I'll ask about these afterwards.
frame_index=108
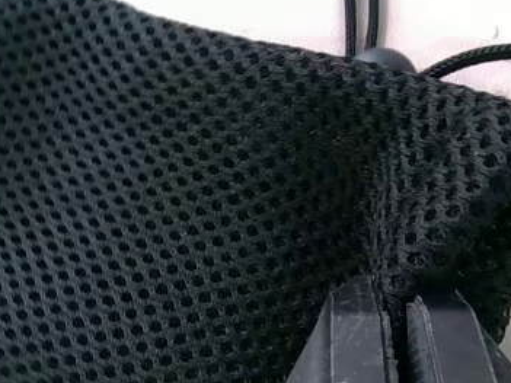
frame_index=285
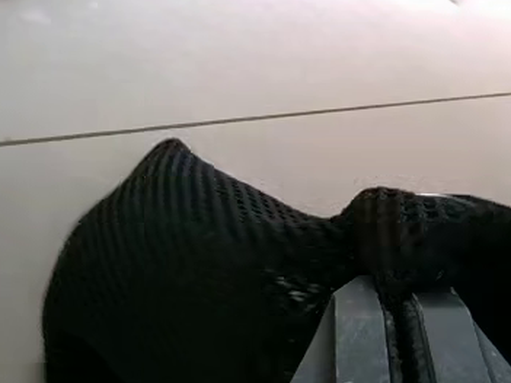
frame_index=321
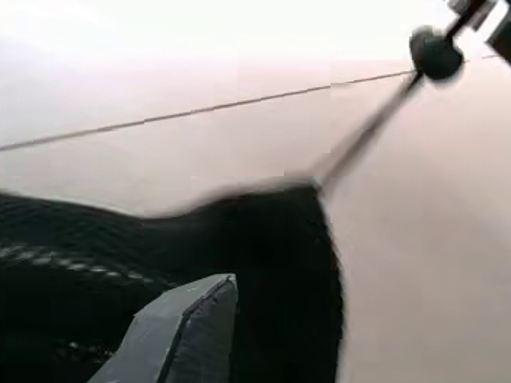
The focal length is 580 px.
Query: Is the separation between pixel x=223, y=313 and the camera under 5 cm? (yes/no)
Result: no
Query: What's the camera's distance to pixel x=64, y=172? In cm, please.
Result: about 26.3 cm
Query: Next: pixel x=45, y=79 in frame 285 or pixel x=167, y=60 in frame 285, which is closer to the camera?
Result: pixel x=45, y=79 in frame 285
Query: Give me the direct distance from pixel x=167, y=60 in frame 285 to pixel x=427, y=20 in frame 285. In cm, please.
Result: about 23.2 cm
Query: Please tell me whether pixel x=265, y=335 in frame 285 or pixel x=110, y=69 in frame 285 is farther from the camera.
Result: pixel x=110, y=69 in frame 285
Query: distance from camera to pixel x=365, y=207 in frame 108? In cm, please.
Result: about 9.2 cm
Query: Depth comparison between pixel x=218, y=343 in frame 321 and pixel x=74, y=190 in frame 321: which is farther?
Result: pixel x=74, y=190 in frame 321
